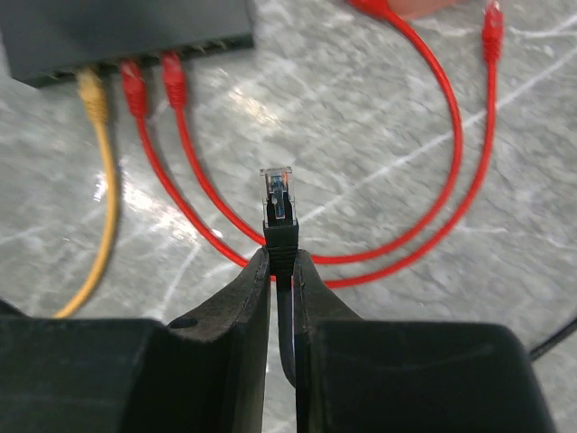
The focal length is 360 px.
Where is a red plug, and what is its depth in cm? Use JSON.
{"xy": [173, 77], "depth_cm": 23.5}
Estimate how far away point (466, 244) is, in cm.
26.4
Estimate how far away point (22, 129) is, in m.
0.25
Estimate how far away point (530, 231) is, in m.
0.27
